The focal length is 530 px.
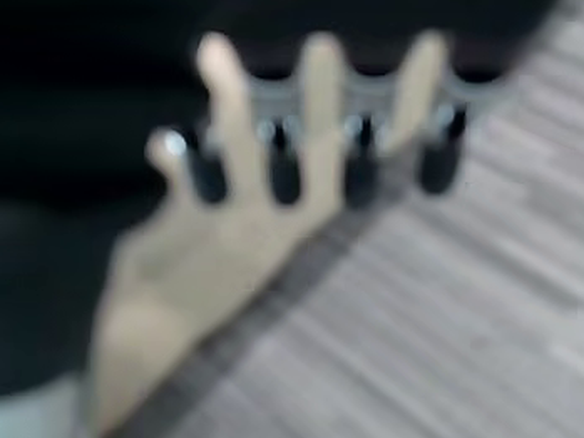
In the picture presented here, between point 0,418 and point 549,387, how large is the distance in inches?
25.05

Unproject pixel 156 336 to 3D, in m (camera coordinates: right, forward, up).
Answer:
(-0.137, 0.538, -0.121)

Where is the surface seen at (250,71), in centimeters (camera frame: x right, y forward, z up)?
(-0.9, 11.8, 3.1)

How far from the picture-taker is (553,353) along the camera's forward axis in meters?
0.602

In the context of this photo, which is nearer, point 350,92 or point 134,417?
point 350,92

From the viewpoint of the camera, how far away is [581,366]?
0.588 metres

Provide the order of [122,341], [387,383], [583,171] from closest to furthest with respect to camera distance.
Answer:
[122,341], [387,383], [583,171]

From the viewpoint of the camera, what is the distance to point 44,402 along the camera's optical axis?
7.3 cm

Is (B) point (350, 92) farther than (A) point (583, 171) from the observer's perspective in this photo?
No

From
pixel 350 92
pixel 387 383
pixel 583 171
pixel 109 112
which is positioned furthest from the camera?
pixel 583 171

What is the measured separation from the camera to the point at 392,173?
2.611ft

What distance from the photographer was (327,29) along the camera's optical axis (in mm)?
85

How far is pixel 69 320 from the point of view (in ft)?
0.233

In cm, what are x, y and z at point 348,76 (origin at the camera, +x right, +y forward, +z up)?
(1.4, 13.0, 3.3)

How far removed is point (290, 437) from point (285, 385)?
0.063 meters

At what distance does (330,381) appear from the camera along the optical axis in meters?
0.624

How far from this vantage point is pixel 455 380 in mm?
602

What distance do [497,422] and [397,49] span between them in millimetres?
578

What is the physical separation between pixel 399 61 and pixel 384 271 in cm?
61.2

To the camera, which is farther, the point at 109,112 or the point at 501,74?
the point at 501,74

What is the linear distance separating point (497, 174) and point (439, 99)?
2.298 feet

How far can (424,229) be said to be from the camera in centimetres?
73.3
